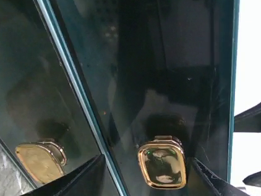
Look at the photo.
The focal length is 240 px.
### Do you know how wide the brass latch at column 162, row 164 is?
About 2.7 cm across.

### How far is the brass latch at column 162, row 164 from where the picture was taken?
It's roughly 13.8 cm from the lens.

